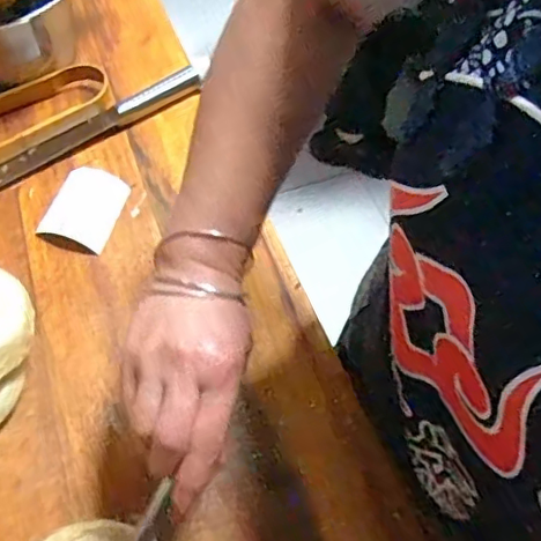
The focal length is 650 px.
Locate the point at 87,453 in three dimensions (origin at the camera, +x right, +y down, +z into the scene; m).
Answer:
(-0.142, 0.140, 0.501)

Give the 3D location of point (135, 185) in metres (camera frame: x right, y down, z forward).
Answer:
(-0.132, -0.083, 0.616)

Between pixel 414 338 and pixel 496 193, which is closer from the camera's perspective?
pixel 496 193

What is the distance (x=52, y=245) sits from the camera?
1.882 feet

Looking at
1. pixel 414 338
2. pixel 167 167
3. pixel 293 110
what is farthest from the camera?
pixel 167 167

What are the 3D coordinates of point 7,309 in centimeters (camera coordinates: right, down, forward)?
(-20.2, 3.0, 47.9)

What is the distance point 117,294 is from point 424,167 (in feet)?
1.18

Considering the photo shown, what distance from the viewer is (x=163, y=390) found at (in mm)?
382

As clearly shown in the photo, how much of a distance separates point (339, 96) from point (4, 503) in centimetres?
36.8

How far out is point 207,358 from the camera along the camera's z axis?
1.256 ft

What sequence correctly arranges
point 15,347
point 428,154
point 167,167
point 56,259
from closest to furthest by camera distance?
point 428,154
point 15,347
point 56,259
point 167,167

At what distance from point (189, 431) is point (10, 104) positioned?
1.384 feet

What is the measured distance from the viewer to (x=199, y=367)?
38.1 centimetres

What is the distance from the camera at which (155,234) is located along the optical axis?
595mm

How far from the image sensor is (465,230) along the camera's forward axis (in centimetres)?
25.9

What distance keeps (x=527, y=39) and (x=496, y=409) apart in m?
0.14

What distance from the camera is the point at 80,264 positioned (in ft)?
1.87

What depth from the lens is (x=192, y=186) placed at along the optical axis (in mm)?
426

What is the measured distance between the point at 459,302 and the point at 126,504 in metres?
0.33

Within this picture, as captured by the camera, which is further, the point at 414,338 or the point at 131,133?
the point at 131,133

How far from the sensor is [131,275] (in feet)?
1.88

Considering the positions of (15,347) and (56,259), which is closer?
(15,347)
